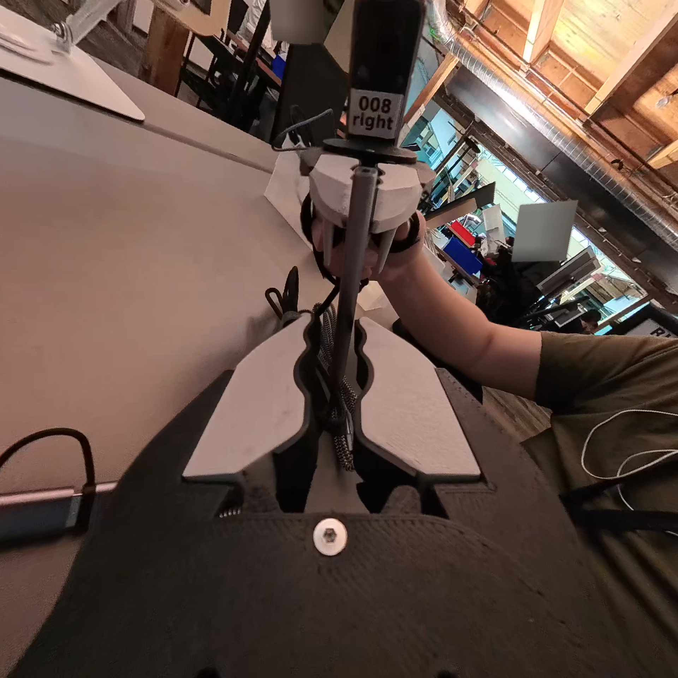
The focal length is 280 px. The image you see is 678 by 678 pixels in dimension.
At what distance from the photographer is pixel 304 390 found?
0.282ft

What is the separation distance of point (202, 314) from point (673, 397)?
0.485m

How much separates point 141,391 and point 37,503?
6.2 centimetres

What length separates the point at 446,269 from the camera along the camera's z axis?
1.593 m

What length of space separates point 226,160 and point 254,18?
2.768 metres

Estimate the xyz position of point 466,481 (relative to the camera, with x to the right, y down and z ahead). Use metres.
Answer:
(0.028, 0.031, 0.063)

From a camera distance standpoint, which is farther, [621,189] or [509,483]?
[621,189]

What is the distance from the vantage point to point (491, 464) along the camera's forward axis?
0.065 meters

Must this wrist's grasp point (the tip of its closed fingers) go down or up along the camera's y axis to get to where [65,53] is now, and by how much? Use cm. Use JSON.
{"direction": "up", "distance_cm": 33.8}

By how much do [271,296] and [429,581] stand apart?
0.279m

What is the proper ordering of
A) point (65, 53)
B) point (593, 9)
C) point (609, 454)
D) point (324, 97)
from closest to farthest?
point (609, 454)
point (65, 53)
point (324, 97)
point (593, 9)

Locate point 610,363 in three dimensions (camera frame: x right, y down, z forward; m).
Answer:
(0.340, 0.031, 0.356)

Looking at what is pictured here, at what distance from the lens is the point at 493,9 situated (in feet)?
15.217

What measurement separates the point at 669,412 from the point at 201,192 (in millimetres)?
581

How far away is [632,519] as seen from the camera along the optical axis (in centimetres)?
24.9

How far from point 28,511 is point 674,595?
0.397 meters

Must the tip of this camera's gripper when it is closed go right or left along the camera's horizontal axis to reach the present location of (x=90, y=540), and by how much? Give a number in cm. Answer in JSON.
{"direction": "left", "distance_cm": 4.6}

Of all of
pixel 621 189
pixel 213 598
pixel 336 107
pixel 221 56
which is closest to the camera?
pixel 213 598

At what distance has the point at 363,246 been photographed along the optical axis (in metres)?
0.117

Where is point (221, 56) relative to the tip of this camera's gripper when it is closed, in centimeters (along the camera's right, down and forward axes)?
(-75.0, -179.6, 167.3)

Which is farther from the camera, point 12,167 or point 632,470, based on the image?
point 632,470

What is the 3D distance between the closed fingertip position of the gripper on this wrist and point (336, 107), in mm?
1345

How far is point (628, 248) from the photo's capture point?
4.923 metres

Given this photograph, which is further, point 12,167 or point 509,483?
point 12,167

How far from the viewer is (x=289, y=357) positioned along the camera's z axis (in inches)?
3.91

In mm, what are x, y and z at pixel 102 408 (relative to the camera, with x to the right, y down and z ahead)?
(-117, 34, 140)

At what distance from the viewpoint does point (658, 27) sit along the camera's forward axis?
2700mm
